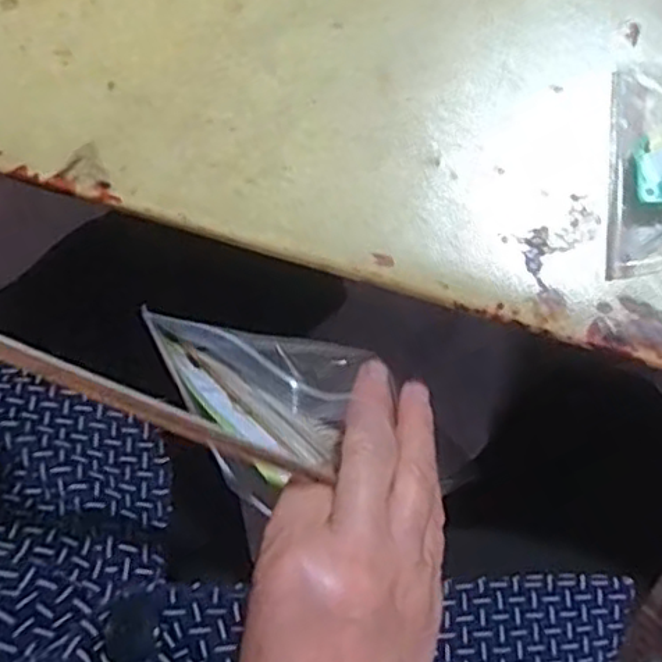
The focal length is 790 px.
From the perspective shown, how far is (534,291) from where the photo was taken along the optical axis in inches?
11.09

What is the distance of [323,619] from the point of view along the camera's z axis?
283 mm

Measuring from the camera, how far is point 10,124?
31.5cm

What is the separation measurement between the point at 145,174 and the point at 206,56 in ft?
0.175

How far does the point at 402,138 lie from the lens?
29.5 centimetres

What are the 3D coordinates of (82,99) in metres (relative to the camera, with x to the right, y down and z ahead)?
(-0.096, -0.093, 0.315)

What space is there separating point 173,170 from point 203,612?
0.689 feet

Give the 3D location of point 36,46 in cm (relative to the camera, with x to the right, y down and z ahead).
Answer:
(-11.7, -11.6, 32.1)

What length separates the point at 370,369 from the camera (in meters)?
0.345

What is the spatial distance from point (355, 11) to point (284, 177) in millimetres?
75

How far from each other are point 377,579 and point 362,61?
0.629 ft

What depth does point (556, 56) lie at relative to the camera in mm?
292

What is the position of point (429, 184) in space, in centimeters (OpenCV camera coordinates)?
(3.8, -5.6, 29.1)

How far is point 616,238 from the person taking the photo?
280 mm

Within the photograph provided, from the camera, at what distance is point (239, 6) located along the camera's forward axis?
312 mm

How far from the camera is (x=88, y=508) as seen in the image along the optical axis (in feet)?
1.359

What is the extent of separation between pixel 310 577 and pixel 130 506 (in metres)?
0.170
